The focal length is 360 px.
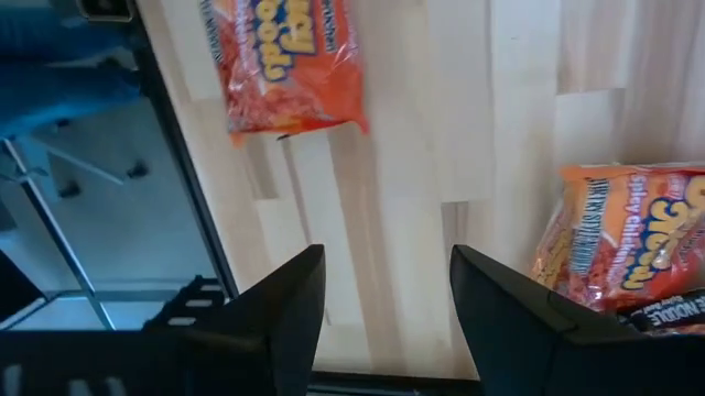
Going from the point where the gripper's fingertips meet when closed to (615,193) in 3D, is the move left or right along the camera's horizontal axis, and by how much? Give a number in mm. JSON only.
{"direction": "right", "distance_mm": 154}

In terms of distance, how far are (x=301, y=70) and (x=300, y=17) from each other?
3.3cm

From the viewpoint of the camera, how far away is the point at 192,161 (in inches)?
13.79

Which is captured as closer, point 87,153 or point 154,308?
point 87,153

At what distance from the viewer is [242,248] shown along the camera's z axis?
383 millimetres

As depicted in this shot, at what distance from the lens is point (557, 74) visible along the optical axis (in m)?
0.254

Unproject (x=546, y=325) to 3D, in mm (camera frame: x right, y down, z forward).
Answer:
(32, 21, 61)

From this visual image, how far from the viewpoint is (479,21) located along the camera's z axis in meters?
0.250

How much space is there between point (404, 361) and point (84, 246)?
1.939 meters

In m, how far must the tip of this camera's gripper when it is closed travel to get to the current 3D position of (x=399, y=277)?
0.256

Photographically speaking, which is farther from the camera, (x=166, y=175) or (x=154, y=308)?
(x=154, y=308)

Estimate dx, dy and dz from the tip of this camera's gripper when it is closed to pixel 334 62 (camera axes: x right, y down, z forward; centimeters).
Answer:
(-2.8, -11.3, 13.4)

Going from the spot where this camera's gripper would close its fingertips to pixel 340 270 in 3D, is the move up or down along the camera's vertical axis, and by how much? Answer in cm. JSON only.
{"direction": "down", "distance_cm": 5.3}

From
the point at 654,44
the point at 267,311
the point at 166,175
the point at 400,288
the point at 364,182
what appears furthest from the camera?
the point at 166,175

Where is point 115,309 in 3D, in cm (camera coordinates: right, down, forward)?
(-130.4, 58.2, 189.5)

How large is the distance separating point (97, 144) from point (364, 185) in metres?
1.591

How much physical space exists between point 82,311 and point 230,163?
224.6cm

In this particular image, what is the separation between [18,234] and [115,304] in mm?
588

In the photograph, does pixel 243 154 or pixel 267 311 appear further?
pixel 243 154

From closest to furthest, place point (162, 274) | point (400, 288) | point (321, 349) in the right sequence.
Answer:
point (400, 288) → point (321, 349) → point (162, 274)

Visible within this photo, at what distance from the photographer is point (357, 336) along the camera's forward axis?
1.320ft

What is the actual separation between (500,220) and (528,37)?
0.144 m

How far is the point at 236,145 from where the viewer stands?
0.292 m

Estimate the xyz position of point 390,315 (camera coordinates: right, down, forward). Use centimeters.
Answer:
(3.3, 12.1, 37.9)

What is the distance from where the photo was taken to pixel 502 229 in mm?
312

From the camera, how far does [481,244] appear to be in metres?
0.323

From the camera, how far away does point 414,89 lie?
27.9 cm
